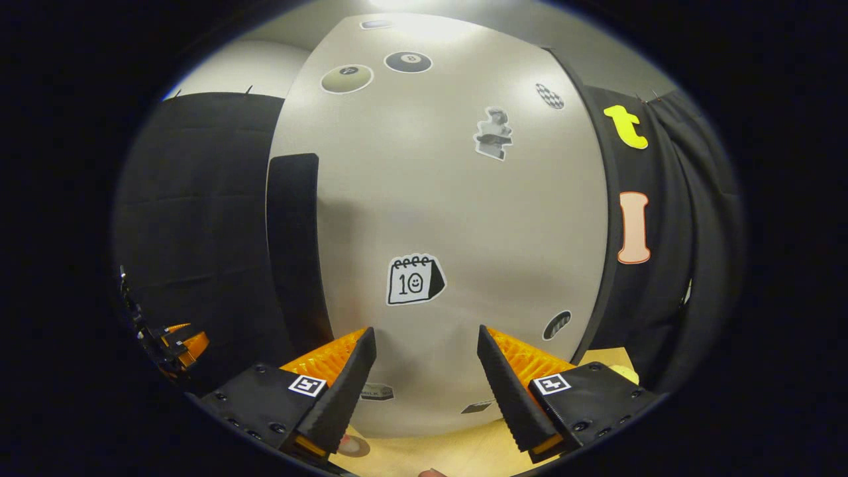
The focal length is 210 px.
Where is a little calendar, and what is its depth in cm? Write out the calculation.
Location: (414, 280)
Edges: (388, 281), (443, 275)
Apparent size = sqrt((443 - 388)^2 + (281 - 275)^2) = 55 px
Real size: about 4.3 cm
Depth = focal length * real size / apparent size = 210 * 4.3 / 55 = 16.4 cm
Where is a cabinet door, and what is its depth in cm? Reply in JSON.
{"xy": [437, 219], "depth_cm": 15.7}
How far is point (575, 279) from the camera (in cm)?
20.1
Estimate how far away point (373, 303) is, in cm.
15.4
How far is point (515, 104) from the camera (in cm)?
16.2
